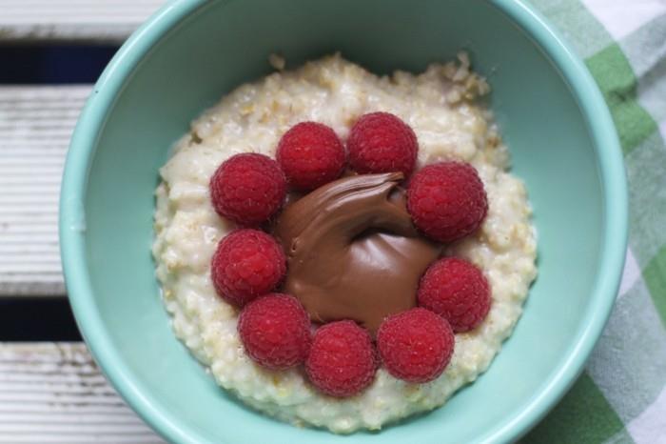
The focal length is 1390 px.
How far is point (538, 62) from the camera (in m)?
0.36
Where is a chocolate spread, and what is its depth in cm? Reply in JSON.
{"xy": [354, 251], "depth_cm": 36.4}
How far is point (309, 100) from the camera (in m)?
0.38
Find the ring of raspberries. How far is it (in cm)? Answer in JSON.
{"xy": [265, 257], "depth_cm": 35.2}
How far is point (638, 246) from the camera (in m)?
0.40
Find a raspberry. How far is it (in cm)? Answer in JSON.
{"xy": [447, 200], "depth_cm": 35.3}
